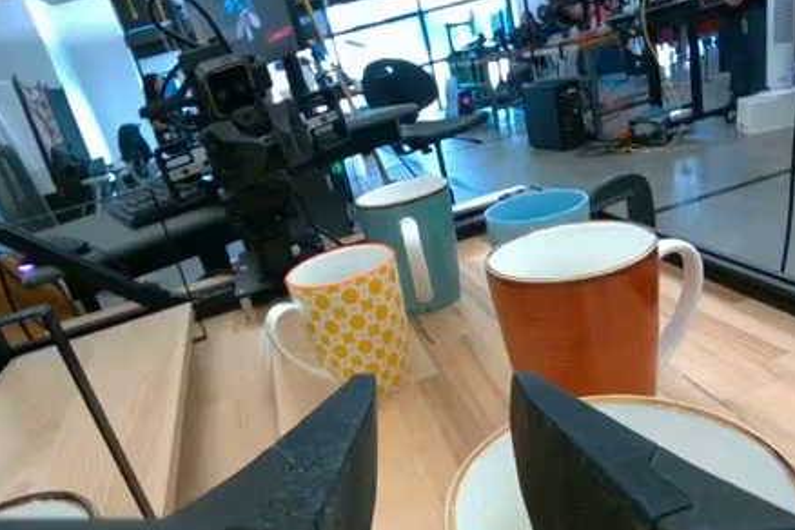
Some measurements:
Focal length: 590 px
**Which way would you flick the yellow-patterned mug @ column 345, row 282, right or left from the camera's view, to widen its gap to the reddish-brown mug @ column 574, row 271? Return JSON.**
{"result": "left"}

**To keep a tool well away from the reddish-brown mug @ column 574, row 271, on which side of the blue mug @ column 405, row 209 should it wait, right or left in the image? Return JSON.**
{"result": "left"}

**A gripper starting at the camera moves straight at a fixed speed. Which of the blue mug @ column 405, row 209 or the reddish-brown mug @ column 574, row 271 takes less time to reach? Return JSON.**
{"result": "the reddish-brown mug"}

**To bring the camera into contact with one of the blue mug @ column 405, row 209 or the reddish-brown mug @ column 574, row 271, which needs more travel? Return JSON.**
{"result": "the blue mug"}

